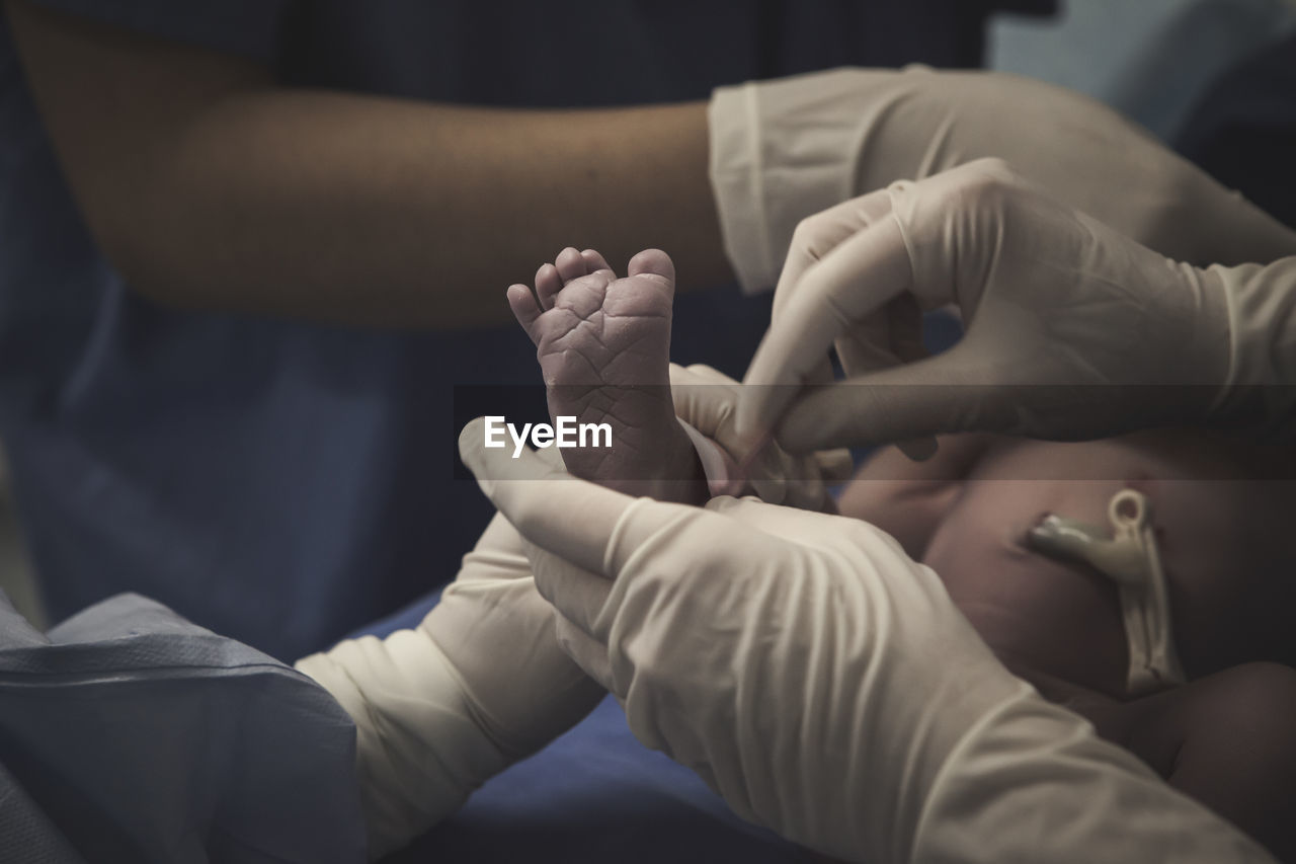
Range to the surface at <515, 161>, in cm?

55.5 cm

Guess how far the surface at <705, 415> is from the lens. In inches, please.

16.8 in

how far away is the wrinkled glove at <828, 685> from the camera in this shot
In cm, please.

34.8 cm

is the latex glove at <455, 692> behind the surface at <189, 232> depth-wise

no

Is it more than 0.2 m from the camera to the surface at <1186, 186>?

yes

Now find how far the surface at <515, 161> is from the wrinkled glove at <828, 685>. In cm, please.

28.0 cm

